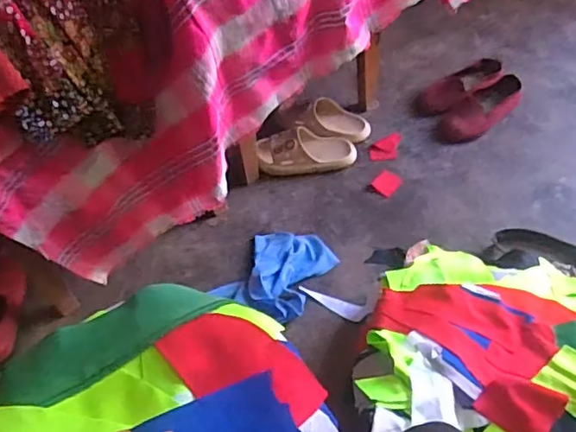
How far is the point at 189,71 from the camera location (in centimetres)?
81.0

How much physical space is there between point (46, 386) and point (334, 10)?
2.175ft

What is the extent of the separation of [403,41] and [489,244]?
0.649m

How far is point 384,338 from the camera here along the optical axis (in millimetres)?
840

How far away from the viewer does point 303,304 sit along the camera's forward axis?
102.3 centimetres

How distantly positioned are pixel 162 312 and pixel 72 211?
42.0 centimetres

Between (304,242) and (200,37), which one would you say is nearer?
(200,37)

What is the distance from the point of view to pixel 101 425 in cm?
50.1

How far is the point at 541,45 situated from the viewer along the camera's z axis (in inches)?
56.76

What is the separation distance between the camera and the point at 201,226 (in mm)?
1138

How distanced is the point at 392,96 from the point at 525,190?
0.368m

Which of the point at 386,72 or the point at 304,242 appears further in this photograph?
the point at 386,72

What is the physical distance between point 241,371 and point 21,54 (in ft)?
1.598

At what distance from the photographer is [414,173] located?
4.001ft

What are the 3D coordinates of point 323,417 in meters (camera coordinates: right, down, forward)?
(0.031, 0.175, 0.498)

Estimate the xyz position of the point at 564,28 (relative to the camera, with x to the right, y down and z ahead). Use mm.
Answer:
(690, -467, 1435)

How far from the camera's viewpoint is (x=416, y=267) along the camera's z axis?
3.198ft

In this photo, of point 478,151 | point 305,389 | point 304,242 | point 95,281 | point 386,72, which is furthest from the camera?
point 386,72

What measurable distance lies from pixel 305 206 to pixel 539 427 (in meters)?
0.582

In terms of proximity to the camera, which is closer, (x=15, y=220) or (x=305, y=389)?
(x=305, y=389)

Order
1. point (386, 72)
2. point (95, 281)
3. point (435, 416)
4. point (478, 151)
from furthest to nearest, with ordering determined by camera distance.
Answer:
point (386, 72), point (478, 151), point (95, 281), point (435, 416)

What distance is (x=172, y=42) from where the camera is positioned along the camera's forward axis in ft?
2.598

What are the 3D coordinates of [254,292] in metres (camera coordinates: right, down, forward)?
(-0.060, 0.135, 1.018)
